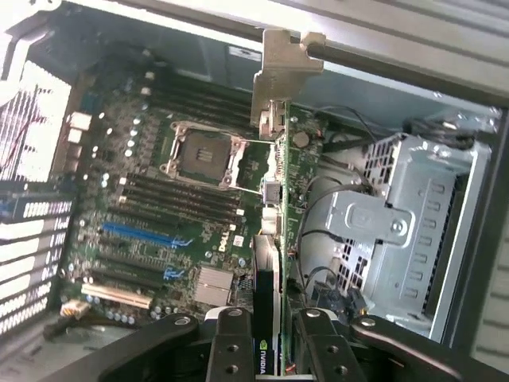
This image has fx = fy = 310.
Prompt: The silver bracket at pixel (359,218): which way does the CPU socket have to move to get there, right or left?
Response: Right

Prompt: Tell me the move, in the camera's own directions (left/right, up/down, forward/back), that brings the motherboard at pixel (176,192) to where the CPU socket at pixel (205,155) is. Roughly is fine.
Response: Right by 37 millimeters, then up by 47 millimeters, then forward by 1 millimeter

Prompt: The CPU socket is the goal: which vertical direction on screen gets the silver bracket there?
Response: Up

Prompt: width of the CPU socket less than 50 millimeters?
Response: No

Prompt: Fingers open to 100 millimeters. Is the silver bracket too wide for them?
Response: No

